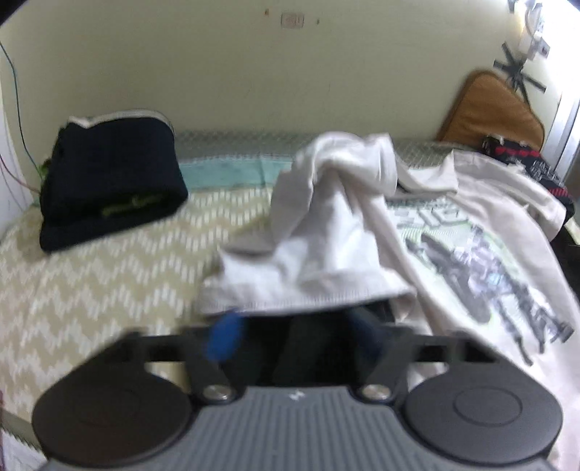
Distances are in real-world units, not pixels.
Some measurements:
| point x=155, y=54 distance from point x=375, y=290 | 0.39 m. |
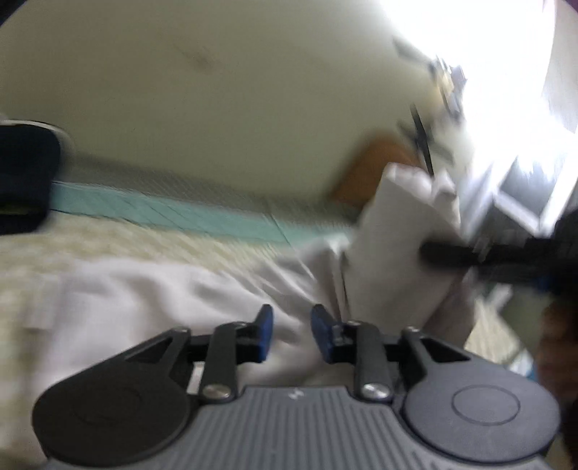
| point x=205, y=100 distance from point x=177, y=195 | 0.16 m. |
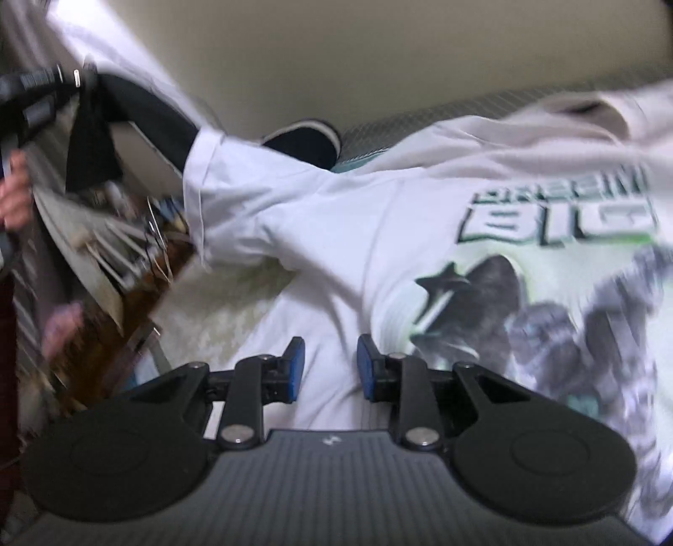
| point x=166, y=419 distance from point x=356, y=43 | 0.50 m. |
